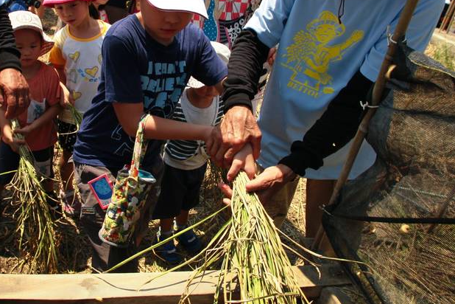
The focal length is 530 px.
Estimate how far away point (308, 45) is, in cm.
116.2
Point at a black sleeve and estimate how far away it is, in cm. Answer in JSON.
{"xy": [330, 127], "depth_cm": 105.2}
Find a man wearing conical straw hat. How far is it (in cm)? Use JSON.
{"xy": [336, 12], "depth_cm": 111.8}
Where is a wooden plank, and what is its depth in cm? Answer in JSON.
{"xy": [112, 289], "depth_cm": 99.5}
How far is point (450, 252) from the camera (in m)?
0.779
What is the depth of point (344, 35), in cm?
111.3
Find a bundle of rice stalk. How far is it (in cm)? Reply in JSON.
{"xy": [32, 214], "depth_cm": 156.9}
